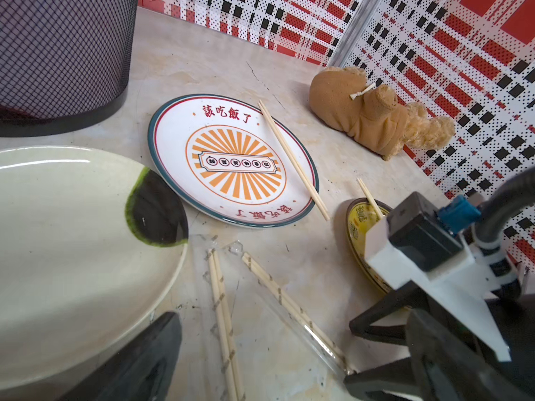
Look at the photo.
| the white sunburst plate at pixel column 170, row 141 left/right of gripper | left |
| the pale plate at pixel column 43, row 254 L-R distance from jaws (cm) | left: 16 |
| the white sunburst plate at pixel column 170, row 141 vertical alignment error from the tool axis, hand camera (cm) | up: 2 |
